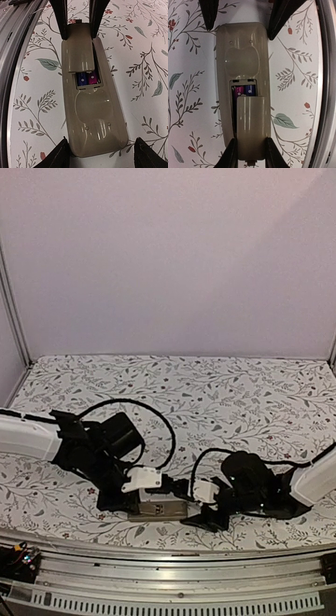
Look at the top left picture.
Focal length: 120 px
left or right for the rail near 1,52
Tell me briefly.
Confirmed: left.

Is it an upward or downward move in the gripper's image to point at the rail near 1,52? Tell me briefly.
Shift up.

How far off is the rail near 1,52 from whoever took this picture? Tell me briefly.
It's about 137 mm away.

